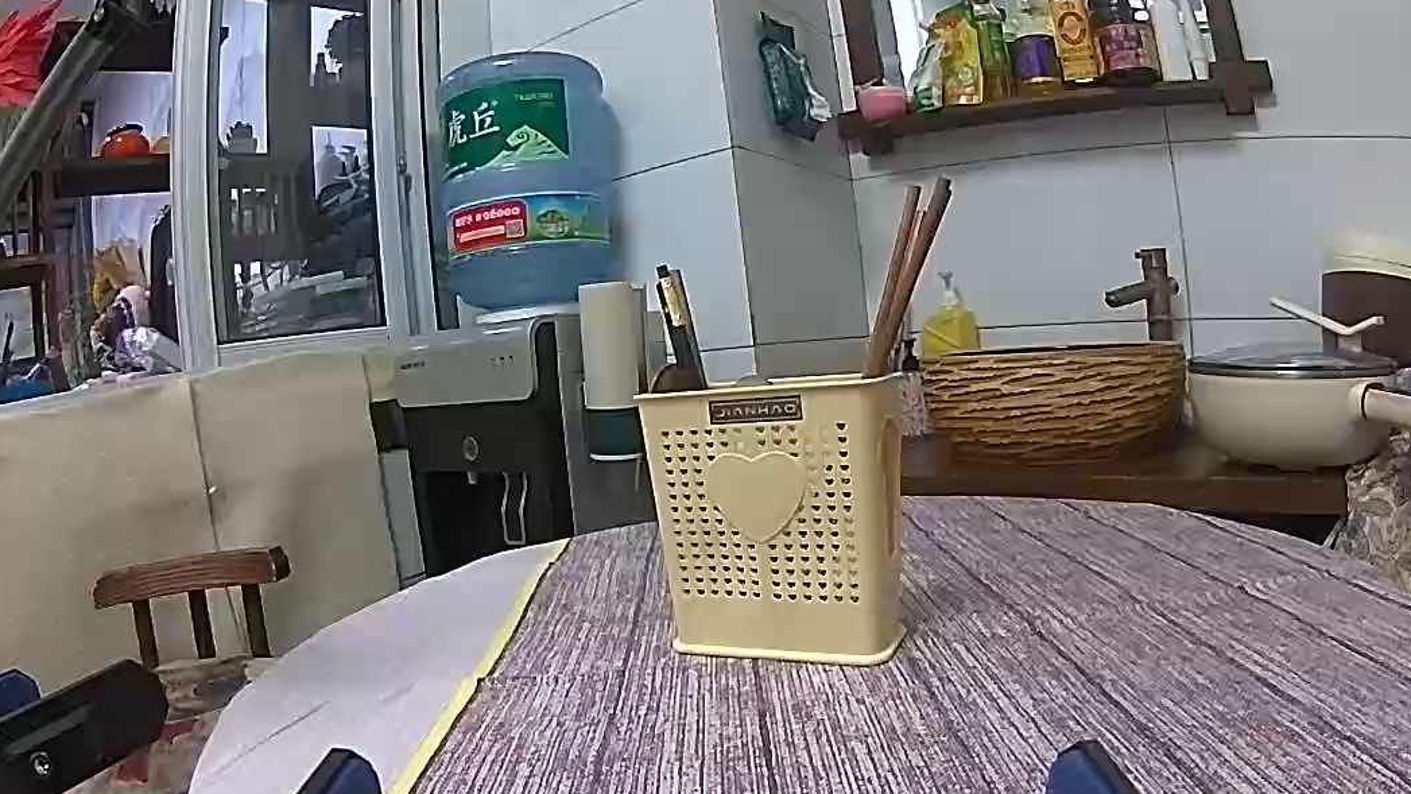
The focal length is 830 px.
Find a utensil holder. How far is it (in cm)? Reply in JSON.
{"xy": [779, 480], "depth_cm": 43.7}
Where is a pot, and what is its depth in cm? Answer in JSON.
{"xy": [1289, 407], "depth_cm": 73.1}
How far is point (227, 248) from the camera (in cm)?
103.6
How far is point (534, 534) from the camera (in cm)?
112.5
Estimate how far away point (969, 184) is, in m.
1.314
